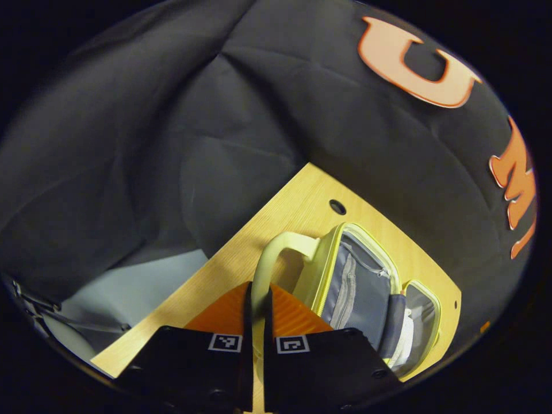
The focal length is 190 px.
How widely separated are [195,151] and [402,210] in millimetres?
640

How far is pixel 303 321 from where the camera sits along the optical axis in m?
0.083

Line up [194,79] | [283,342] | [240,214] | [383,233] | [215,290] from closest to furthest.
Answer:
[283,342] → [215,290] → [194,79] → [383,233] → [240,214]

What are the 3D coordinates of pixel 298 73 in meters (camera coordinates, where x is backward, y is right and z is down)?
(-0.315, 0.062, -0.347)

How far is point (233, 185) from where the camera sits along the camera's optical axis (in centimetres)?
56.4

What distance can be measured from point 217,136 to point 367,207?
491 millimetres

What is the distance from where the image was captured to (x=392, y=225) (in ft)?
1.627

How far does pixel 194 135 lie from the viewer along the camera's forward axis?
44.7 centimetres

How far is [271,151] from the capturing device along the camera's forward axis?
0.519 metres

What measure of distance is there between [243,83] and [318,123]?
0.226m

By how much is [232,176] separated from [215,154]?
0.306ft

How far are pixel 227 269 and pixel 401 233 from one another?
0.542m

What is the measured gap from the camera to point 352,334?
0.060 meters

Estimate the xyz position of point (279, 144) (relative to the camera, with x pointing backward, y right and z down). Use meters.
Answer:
(-0.502, 0.013, -0.204)

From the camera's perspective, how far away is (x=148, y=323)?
0.470 feet

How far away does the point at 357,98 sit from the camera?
1.019 ft

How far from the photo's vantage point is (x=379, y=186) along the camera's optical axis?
0.445 metres

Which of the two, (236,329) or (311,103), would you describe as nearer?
(236,329)

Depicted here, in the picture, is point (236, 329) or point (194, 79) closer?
point (236, 329)

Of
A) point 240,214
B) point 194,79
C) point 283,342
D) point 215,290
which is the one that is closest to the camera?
point 283,342

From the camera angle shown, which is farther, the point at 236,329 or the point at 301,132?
the point at 301,132

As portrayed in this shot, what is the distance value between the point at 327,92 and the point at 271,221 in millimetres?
350

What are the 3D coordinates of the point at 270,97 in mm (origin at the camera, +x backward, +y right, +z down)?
(-392, -7, -318)
